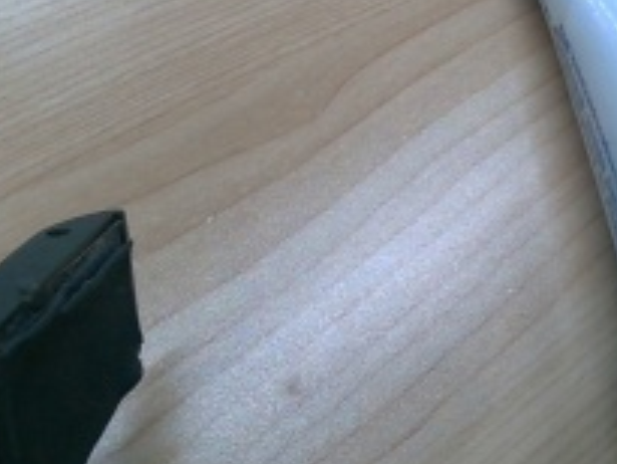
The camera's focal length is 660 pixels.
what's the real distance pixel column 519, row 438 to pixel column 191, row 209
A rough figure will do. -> 8 cm
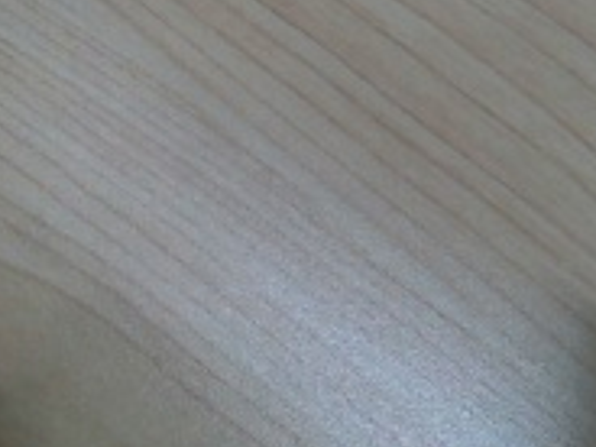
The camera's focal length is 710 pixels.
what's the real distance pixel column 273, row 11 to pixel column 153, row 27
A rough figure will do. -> 2 cm
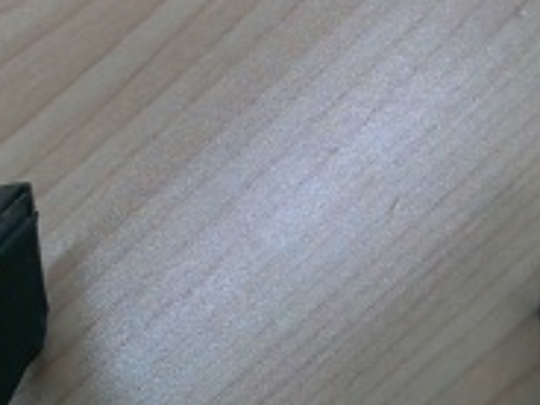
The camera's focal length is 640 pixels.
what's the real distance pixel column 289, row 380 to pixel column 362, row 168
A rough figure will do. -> 4 cm
